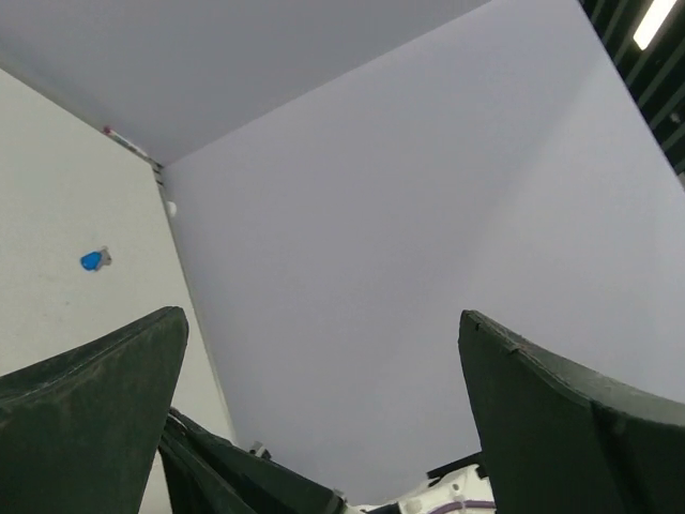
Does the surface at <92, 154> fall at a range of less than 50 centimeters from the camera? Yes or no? no
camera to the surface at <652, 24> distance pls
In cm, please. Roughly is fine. 235 centimeters
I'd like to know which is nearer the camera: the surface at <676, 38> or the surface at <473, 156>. the surface at <473, 156>
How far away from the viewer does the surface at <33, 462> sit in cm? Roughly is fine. 7 centimeters
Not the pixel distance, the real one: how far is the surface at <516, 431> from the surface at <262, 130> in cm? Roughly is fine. 100 centimeters
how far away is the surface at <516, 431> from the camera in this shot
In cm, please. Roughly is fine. 10 centimeters
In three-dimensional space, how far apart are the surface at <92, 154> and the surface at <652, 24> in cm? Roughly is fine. 273 centimeters
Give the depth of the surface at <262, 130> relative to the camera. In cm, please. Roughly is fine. 102 centimeters
